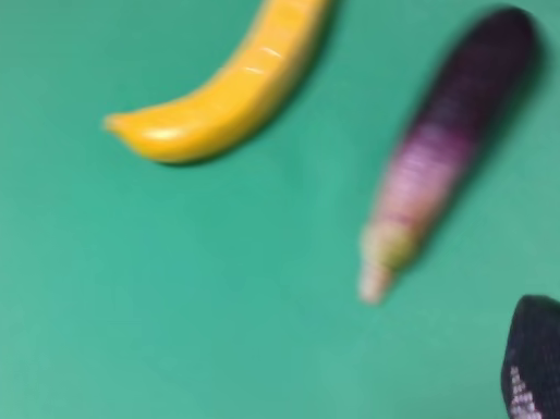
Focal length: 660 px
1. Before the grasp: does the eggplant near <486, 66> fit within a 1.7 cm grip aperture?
no
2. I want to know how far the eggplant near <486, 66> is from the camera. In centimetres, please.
34.0 cm
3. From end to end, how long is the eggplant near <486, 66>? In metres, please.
0.166 m
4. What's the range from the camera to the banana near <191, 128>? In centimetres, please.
37.1 cm
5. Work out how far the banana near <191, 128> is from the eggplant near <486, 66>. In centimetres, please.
15.7 cm
